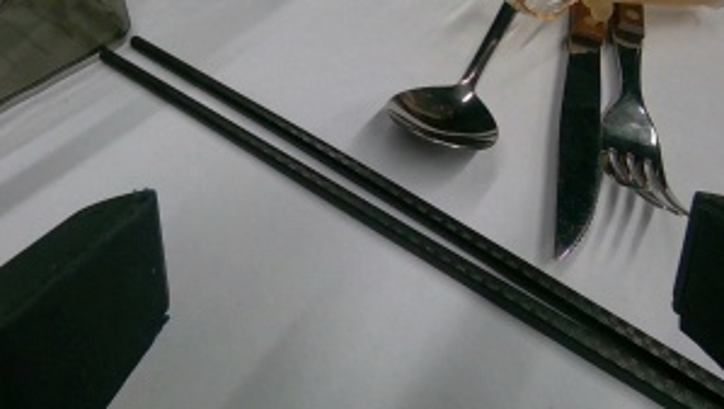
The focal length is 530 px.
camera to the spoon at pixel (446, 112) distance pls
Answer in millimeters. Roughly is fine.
167 millimetres.
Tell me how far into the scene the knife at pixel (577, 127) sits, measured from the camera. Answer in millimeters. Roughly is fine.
179 millimetres.
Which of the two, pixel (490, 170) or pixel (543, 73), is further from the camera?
Pixel (543, 73).
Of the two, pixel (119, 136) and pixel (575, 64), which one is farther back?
Pixel (575, 64).
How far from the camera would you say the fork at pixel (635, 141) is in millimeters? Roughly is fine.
182 millimetres.
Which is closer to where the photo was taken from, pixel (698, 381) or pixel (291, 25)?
Pixel (698, 381).
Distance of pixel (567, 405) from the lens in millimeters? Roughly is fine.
133 millimetres.
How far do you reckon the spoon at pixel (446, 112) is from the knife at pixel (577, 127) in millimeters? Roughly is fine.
49 millimetres.
